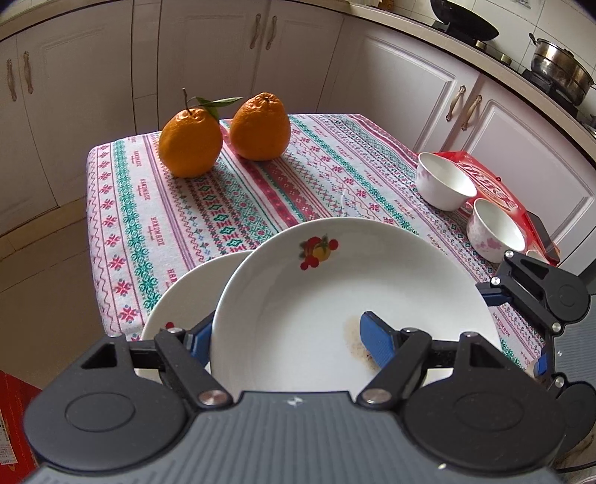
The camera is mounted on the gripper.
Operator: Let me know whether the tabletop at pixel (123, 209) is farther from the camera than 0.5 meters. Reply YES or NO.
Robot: NO
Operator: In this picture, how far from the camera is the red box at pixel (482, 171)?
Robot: About 0.617 meters from the camera.
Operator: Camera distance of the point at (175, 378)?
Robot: Looks like 0.069 meters.
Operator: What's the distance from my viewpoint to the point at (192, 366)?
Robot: Looks like 0.073 meters.
